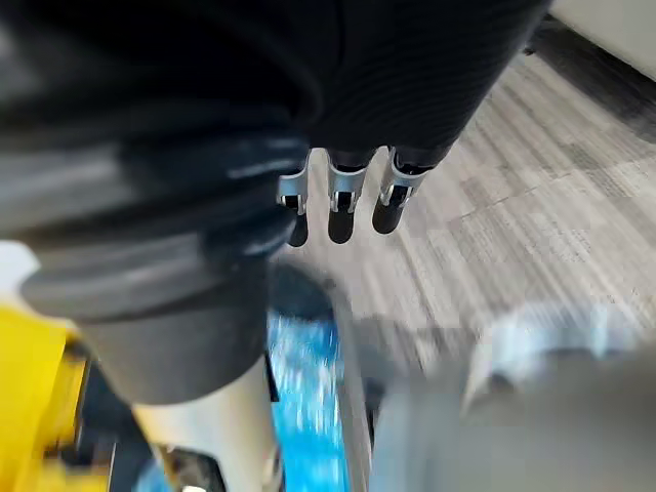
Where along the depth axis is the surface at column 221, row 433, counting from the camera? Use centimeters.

The z-distance from the camera to the surface at column 221, row 433 is 6.1 centimeters.

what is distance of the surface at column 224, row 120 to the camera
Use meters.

From where the picture was taken, the surface at column 224, row 120 is about 0.046 meters away.

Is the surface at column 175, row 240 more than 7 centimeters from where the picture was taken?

No

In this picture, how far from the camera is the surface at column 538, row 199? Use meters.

The camera sees the surface at column 538, row 199 at a depth of 0.578 meters.

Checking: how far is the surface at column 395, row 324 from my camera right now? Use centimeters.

The depth of the surface at column 395, row 324 is 58.9 centimeters.

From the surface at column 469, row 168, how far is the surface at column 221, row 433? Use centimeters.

Going straight from the surface at column 469, row 168 to the surface at column 221, row 433 covers 73.8 centimeters.

